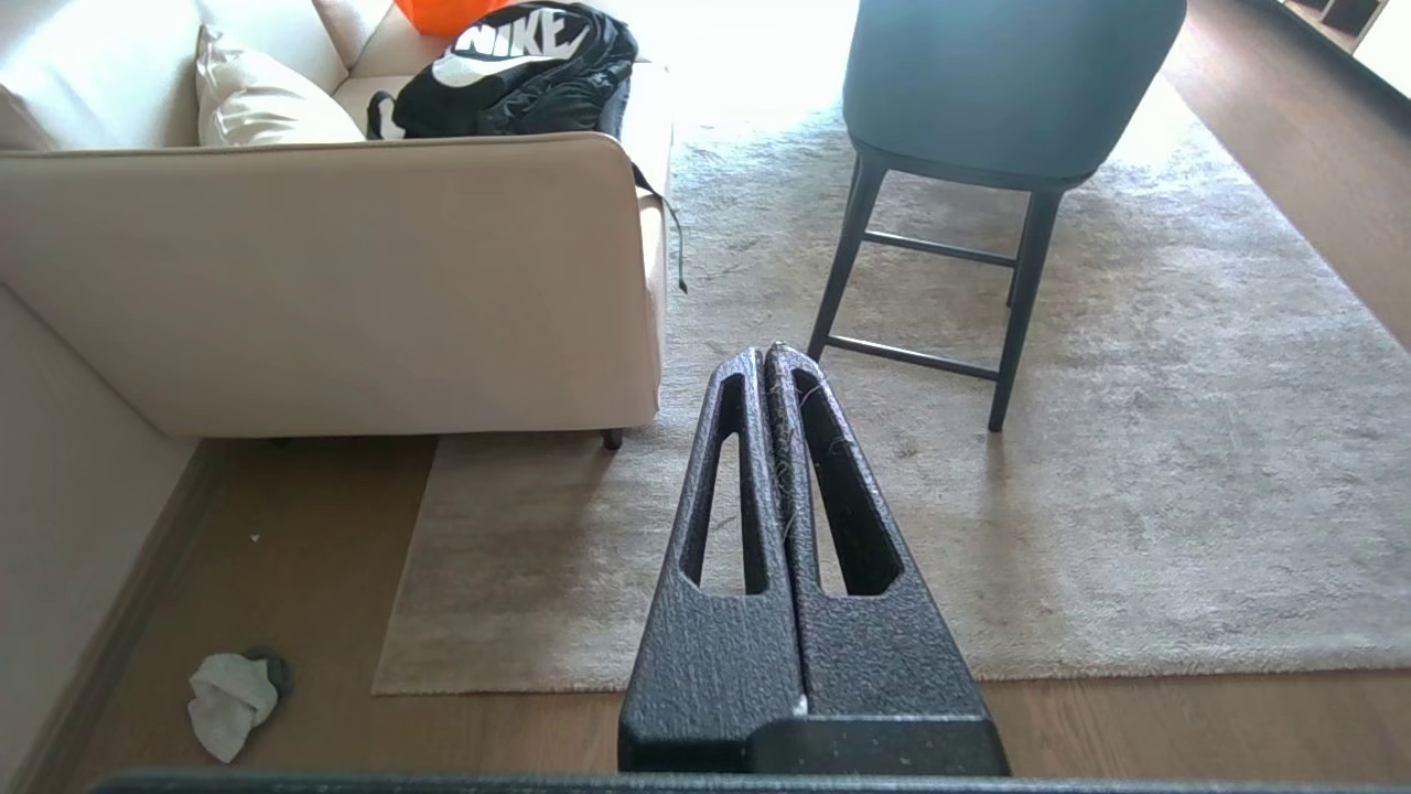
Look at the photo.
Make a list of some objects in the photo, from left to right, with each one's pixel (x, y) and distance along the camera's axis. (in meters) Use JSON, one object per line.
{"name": "white sock", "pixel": [234, 694], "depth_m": 1.009}
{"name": "beige cushion", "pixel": [246, 97], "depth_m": 1.000}
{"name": "beige sofa", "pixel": [491, 283], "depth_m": 0.941}
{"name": "black Nike backpack", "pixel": [536, 66], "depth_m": 1.216}
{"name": "dark blue chair", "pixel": [1032, 96], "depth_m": 0.884}
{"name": "grey rug", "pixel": [1201, 462], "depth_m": 1.298}

